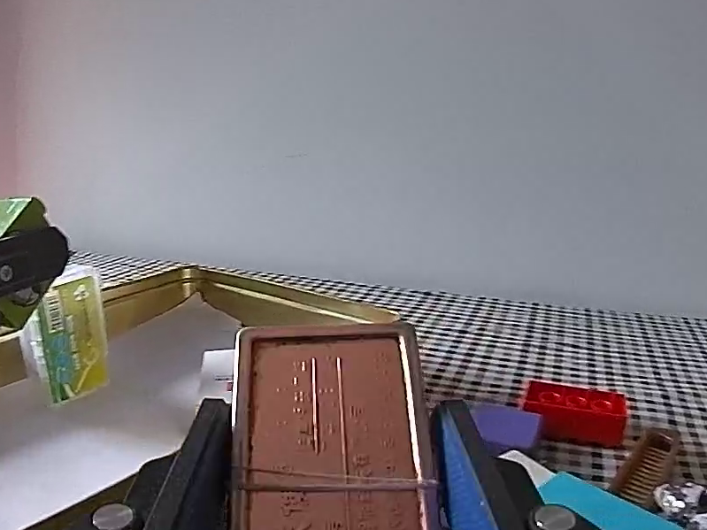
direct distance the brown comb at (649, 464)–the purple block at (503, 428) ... 8.2 centimetres
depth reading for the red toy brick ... 27.3 centimetres
